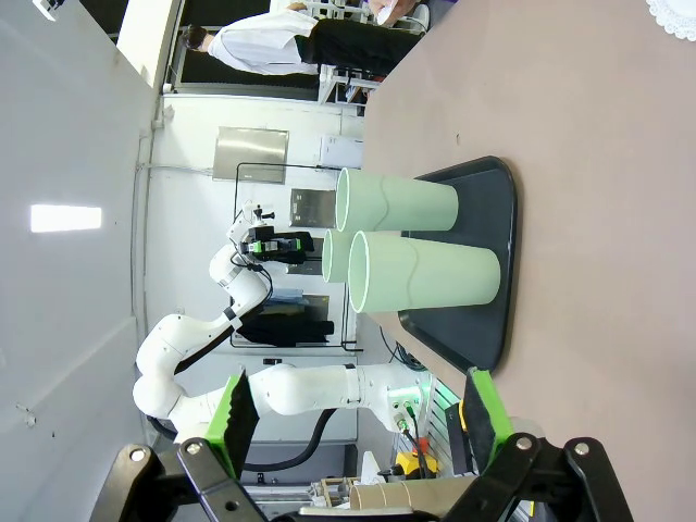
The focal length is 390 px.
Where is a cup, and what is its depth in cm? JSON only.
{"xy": [397, 272], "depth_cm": 38.6}
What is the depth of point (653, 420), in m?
0.209
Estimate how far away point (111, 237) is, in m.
3.309
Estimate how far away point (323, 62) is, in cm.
223.3
